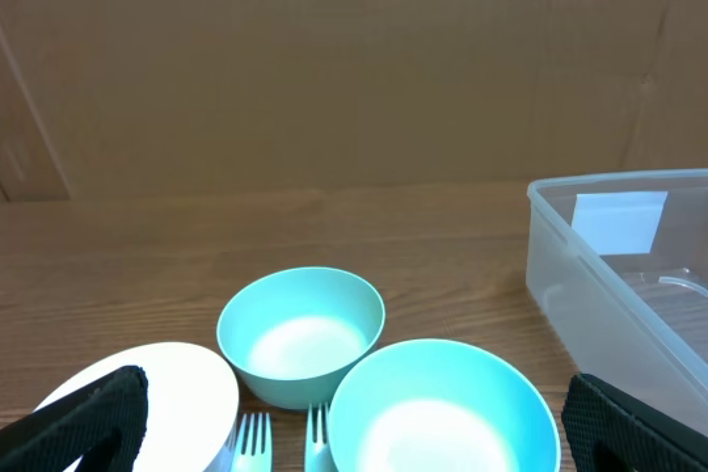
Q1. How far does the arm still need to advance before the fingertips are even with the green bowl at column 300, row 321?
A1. 8.7 inches

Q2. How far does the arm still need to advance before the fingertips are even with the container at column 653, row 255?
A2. 10.9 inches

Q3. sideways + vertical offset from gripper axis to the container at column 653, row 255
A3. 10.8 inches to the right; 4.5 inches down

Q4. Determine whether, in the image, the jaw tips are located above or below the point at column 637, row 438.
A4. above

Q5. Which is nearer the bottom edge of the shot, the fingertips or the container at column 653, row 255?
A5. the fingertips

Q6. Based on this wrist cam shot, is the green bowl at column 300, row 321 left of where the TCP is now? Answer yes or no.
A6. yes

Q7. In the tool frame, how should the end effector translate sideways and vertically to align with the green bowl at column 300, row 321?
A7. 1.9 inches to the left; 5.9 inches down

